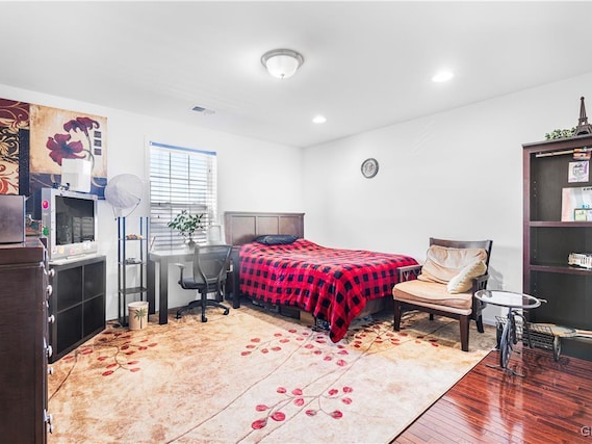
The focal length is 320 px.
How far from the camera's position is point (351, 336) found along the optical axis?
10.5 ft

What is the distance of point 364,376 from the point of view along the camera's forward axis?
2.37 metres

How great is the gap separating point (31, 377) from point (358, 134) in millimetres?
4893

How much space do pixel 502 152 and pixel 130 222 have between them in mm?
4426

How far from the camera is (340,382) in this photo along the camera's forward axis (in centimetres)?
229

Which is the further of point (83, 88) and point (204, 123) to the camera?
point (204, 123)

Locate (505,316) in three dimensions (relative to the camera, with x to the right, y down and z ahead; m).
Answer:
(2.22, 1.01, 3.44)

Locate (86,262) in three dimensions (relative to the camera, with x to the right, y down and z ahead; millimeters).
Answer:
(-2025, 392, 2978)

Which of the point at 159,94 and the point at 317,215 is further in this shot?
the point at 317,215

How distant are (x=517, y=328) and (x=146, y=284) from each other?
13.5 feet

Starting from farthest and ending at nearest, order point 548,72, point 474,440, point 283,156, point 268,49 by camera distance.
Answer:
1. point 283,156
2. point 548,72
3. point 268,49
4. point 474,440

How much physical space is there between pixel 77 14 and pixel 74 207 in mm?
1647

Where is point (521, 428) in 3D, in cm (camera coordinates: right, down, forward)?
(126, 116, 181)

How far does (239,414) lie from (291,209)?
4130mm

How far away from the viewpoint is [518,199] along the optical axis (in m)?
3.48

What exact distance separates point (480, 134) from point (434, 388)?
9.54 feet

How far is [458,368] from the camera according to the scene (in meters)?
2.53

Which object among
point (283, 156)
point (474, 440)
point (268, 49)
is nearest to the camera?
point (474, 440)

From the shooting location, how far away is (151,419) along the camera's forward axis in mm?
1815

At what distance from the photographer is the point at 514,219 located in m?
3.49

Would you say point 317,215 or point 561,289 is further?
point 317,215

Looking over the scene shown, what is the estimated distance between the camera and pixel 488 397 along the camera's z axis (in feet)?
6.99

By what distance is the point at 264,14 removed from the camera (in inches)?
81.0
